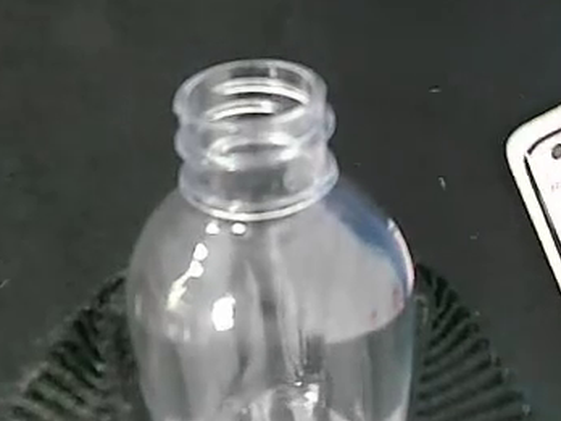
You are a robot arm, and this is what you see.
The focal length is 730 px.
sensor-to-pixel (411, 154) distance (m) = 0.223
pixel (263, 36) depth value (m) = 0.211
distance from camera to pixel (45, 120) (m) = 0.207
camera-to-pixel (505, 105) distance (m) = 0.224
range to pixel (137, 128) (m) = 0.211
sensor-to-pixel (12, 278) distance (m) = 0.212
